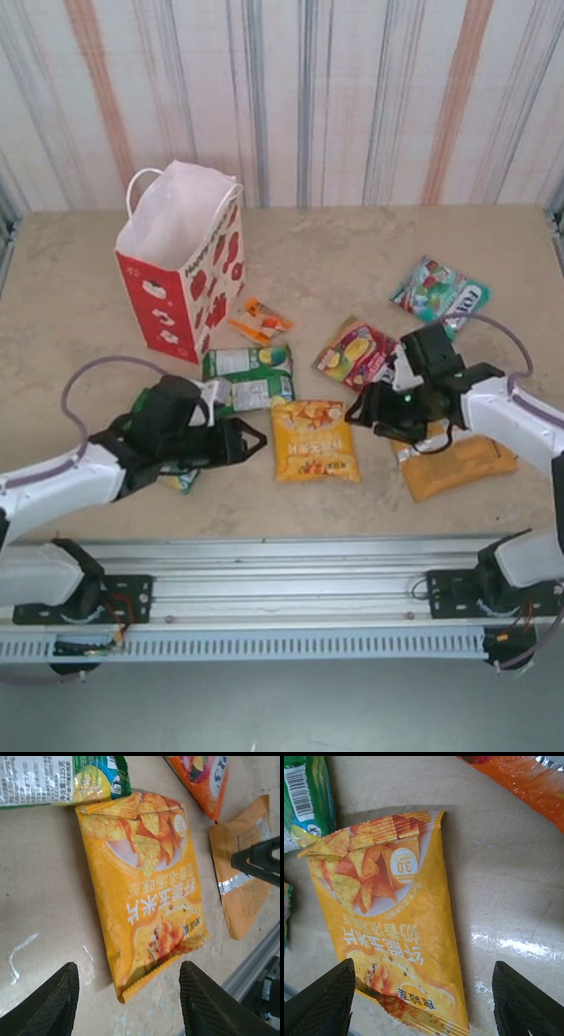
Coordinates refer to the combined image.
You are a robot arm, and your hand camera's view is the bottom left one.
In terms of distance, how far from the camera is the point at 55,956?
5.42 inches

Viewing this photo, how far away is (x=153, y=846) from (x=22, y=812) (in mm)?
92

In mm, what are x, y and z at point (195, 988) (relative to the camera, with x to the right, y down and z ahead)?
(19, 31, 77)

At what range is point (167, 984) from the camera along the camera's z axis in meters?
0.219

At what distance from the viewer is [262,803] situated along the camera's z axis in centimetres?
36.5

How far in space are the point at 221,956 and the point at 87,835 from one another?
9.89 inches

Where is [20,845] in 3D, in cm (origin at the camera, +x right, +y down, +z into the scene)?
(-6.7, -2.9, 12.3)

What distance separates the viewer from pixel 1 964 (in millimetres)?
116

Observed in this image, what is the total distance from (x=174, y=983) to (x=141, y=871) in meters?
0.127

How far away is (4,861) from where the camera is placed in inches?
4.63

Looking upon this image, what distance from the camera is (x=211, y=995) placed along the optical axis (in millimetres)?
69

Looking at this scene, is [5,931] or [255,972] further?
[255,972]

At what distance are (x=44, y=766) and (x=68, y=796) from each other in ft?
0.062

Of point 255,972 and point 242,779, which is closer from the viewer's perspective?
point 242,779

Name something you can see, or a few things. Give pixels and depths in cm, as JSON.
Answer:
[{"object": "packet", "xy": [146, 889], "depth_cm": 17.4}]

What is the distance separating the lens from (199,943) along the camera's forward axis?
0.226 m

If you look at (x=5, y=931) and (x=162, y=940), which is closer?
(x=5, y=931)

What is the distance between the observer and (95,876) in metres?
0.140
